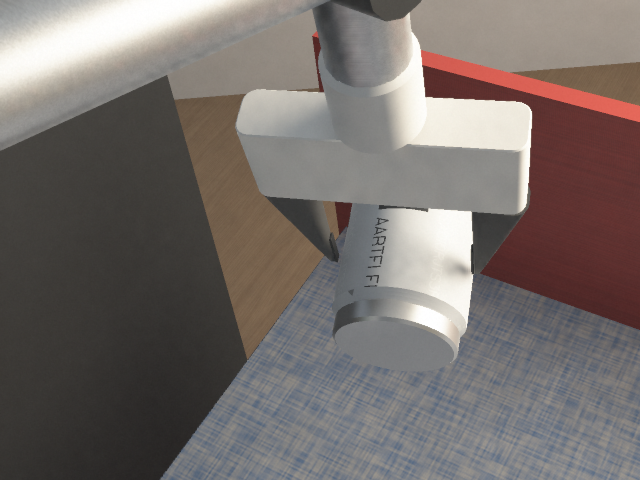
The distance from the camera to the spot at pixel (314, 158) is 19in.
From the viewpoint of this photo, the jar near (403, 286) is 22in away.
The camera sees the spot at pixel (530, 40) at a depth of 100in.
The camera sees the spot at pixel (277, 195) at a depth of 21in.
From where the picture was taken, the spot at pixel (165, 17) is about 12in away.
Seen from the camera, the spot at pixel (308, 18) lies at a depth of 98in.
